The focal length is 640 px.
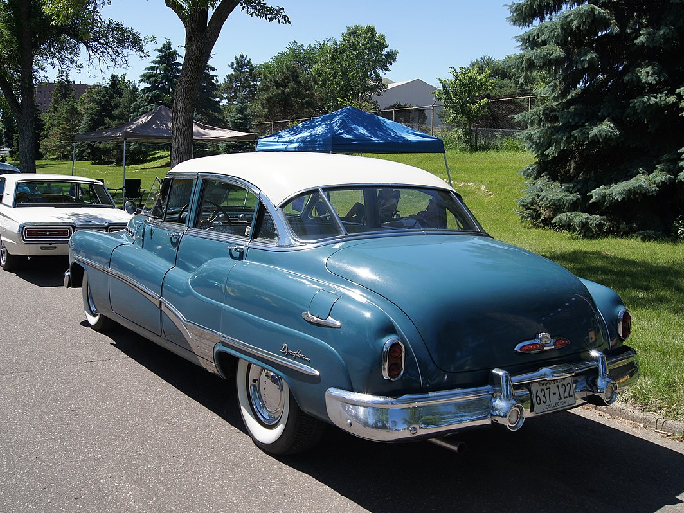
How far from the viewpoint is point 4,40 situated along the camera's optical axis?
19859mm

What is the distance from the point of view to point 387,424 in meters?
3.14

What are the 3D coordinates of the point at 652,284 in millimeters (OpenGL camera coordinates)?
(4102, -370, -8536)

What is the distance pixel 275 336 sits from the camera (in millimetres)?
3719

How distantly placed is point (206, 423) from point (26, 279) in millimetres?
6578

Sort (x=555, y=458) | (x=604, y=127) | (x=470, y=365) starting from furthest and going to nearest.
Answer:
(x=604, y=127), (x=555, y=458), (x=470, y=365)

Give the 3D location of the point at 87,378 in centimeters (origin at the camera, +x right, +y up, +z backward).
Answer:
(-214, -103, -539)

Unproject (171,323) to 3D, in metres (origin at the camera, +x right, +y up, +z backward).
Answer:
(-1.29, -0.51, -4.83)

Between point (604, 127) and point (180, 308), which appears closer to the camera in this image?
point (180, 308)

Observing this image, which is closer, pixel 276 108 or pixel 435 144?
pixel 435 144

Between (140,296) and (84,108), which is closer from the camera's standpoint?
(140,296)

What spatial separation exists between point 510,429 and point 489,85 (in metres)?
32.3

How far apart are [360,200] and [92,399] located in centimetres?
257

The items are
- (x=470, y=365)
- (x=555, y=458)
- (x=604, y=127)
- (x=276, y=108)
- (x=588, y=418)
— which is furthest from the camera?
(x=276, y=108)

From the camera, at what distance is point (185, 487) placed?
11.9 feet

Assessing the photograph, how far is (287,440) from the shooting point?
3895mm

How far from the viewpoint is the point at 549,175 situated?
1406cm

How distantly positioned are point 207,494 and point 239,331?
3.20ft

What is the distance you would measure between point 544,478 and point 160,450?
2.39m

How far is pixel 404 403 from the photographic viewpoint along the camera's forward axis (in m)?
3.14

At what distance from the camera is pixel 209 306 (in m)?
4.33

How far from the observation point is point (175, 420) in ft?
15.0

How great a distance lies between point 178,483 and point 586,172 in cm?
1218
